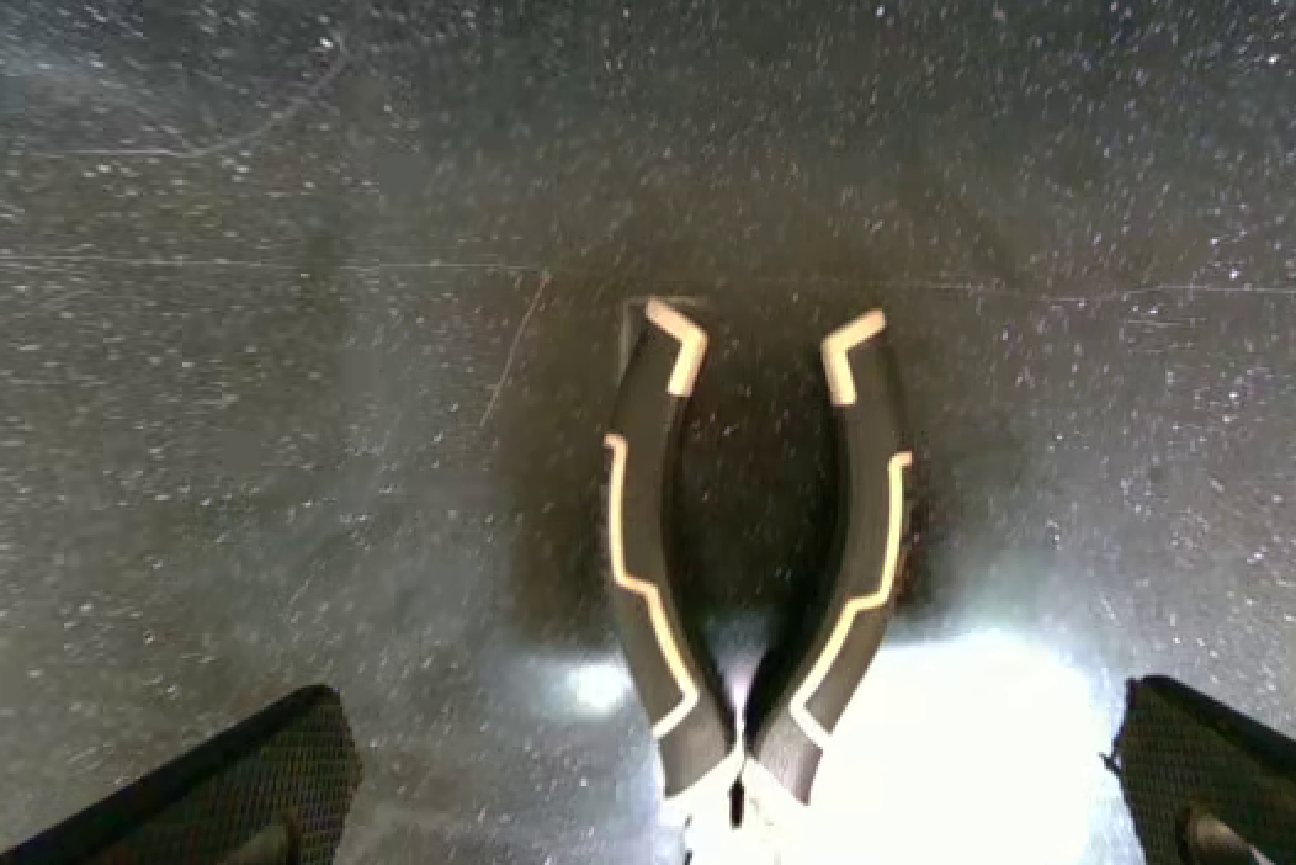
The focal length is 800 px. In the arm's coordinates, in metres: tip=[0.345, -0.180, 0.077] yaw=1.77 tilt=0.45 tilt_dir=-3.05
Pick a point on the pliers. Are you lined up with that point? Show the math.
Pliers: at (644, 565)
Where the gripper would land: (723, 613)
Gap right in the image ~ -0.015 m
Gap up in the image ~ 0.012 m
Image right, in the arm's axes = (cos(yaw), sin(yaw)) = (cos(1.77), sin(1.77)) = (-0.198, 0.980)
Image up, in the arm's axes = (-sin(yaw), cos(yaw)) = (-0.980, -0.198)
Move = gap right * image right + gap up * image up = -0.015 * (-0.198, 0.980) + 0.012 * (-0.980, -0.198) = (-0.009, -0.017) m
Goal = tip + move = (0.345, -0.180) + (-0.009, -0.017) = (0.336, -0.197) m
Distance to move = sqrt((-0.009)**2 + (-0.017)**2) = 0.019 m
Lined up (within 0.02 m)? 0.019 < 0.02, so yes
